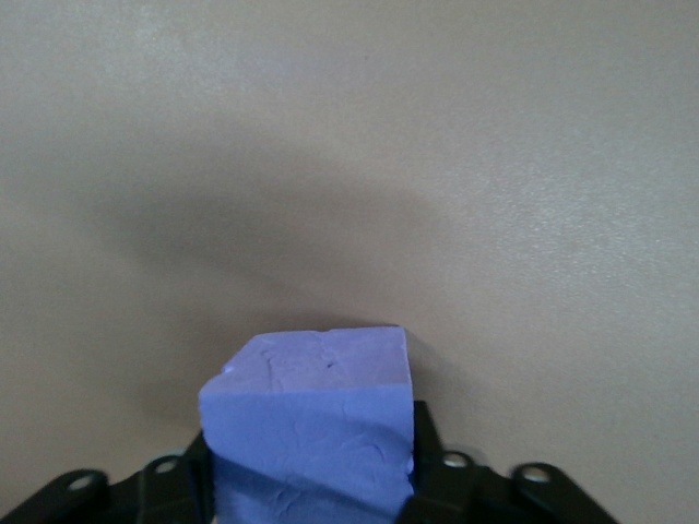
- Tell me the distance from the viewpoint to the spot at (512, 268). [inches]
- 6.2 inches
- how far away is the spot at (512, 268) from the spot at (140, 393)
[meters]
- 0.162 meters
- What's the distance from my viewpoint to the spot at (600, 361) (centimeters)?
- 15.9 centimeters
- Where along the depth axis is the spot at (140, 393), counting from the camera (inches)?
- 7.1 inches
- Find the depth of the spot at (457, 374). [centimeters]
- 16.5 centimeters
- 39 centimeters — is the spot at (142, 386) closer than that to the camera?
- yes
